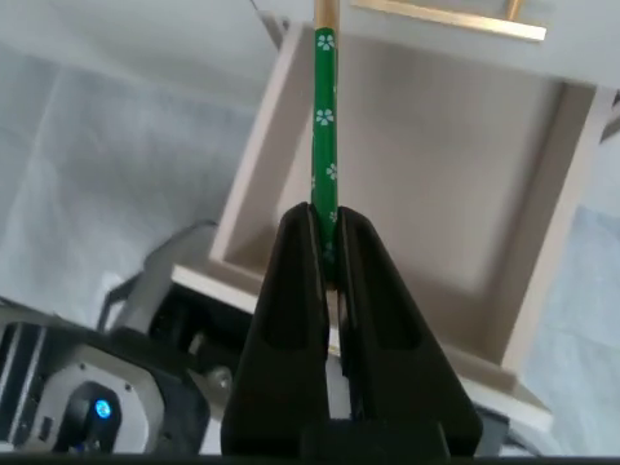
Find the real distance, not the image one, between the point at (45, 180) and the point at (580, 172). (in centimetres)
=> I get 121.8 centimetres.
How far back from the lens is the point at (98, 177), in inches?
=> The camera is 43.0 inches from the point at (98, 177).
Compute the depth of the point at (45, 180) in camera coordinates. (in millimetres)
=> 1130 millimetres or so.
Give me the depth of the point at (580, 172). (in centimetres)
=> The depth is 43.5 centimetres.
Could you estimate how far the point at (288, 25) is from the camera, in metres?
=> Maybe 0.495 metres.
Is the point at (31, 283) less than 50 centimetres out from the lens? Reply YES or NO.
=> NO
